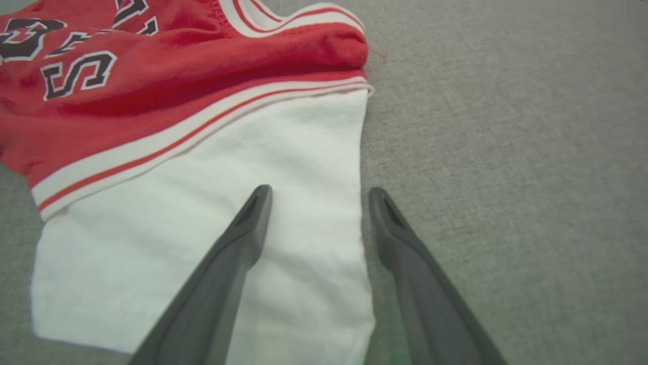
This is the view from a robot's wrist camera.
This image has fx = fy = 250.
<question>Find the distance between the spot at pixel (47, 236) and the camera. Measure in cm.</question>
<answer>9</answer>
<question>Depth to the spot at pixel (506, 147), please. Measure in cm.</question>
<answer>10</answer>
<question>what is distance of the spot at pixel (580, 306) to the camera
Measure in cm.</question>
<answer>7</answer>
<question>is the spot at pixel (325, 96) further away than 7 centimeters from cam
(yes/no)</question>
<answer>yes</answer>
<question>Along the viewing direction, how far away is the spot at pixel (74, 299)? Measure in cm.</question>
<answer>9</answer>
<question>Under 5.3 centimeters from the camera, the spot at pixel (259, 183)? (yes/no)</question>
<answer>no</answer>
